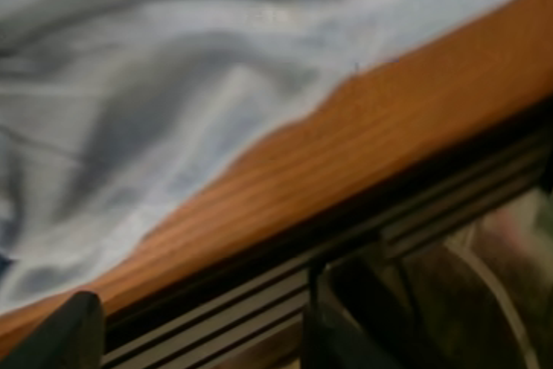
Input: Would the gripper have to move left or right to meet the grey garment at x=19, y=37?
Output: left
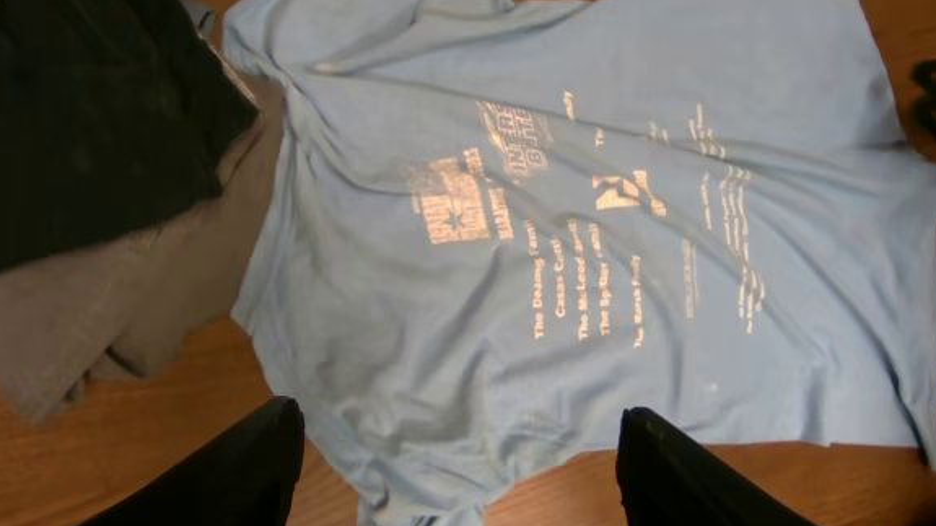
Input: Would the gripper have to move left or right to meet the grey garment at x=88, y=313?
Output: left
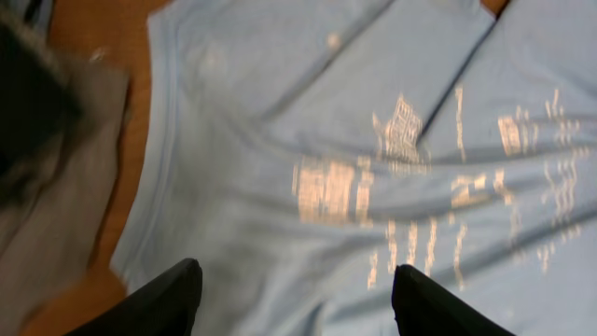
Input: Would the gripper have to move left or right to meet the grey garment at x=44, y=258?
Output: left
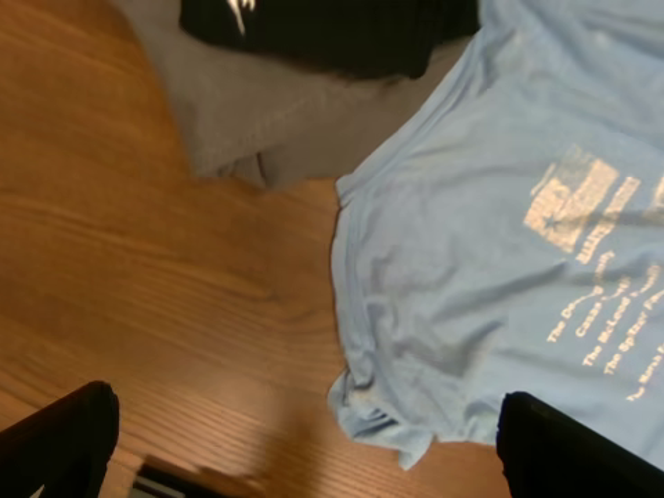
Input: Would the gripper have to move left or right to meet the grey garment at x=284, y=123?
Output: left
